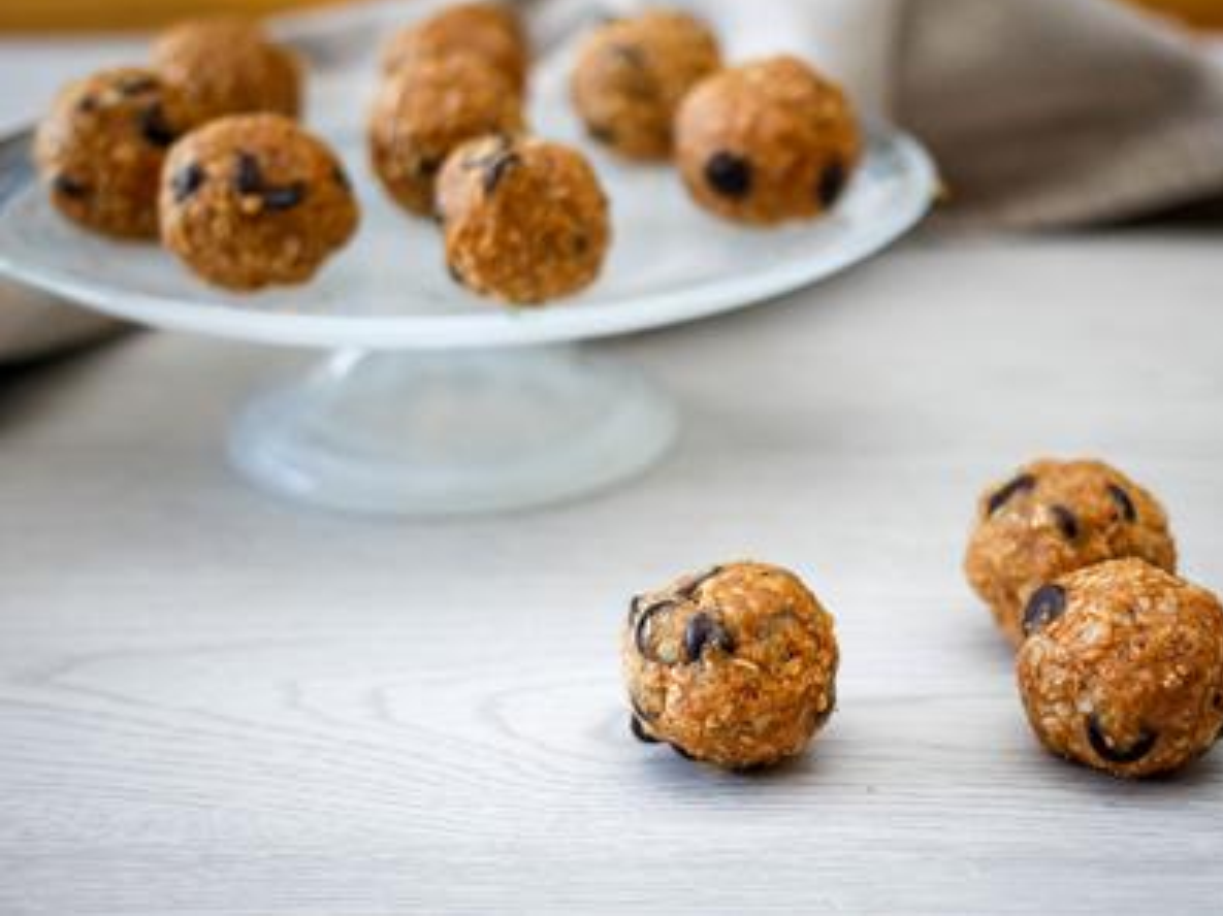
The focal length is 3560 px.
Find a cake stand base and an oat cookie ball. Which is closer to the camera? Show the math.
Cake stand base: pixel (453, 431), depth ≈ 75.2 cm
Oat cookie ball: pixel (1128, 669), depth ≈ 61.9 cm
Compare the depths: 61.9 < 75.2
Closer to the camera: oat cookie ball
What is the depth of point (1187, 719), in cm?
62.0
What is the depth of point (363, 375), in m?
0.77
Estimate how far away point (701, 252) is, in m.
0.76
